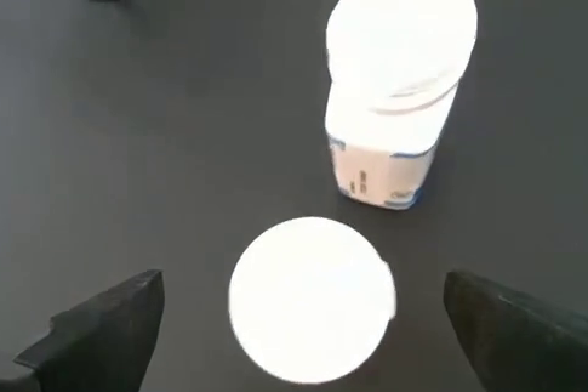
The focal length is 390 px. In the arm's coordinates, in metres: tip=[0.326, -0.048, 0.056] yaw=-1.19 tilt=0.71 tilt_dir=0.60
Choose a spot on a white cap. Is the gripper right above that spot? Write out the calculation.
White cap: at (313, 287)
Going straight down, the gripper lands at: (302, 291)
Gap right in the image ≈ 0.003 m
Gap up in the image ≈ 0.001 m
Image right, in the arm's axes = (cos(yaw), sin(yaw)) = (cos(-1.19), sin(-1.19)) = (0.372, -0.928)
Image up, in the arm's axes = (-sin(yaw), cos(yaw)) = (0.928, 0.372)
Move = gap right * image right + gap up * image up = 0.003 * (0.372, -0.928) + 0.001 * (0.928, 0.372) = (0.002, -0.002) m
Target = tip + move = (0.326, -0.048) + (0.002, -0.002) = (0.328, -0.050) m
Distance to move = sqrt(0.002^2 + (-0.002)^2) = 0.003 m
Lined up (within 0.02 m)? 0.003 < 0.02, so yes
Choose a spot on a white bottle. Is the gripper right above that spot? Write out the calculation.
White bottle: at (399, 41)
Going straight down, the gripper lands at: (302, 291)
Gap right in the image ≈ 0.030 m
Gap up in the image ≈ 0.060 m
Image right, in the arm's axes = (cos(yaw), sin(yaw)) = (cos(-1.19), sin(-1.19)) = (0.372, -0.928)
Image up, in the arm's axes = (-sin(yaw), cos(yaw)) = (0.928, 0.372)
Move = gap right * image right + gap up * image up = 0.030 * (0.372, -0.928) + 0.060 * (0.928, 0.372) = (0.067, -0.006) m
Target = tip + move = (0.326, -0.048) + (0.067, -0.006) = (0.393, -0.054) m
Distance to move = sqrt(0.067^2 + (-0.006)^2) = 0.067 m
Lined up (within 0.02 m)? 0.067 >= 0.02, so no
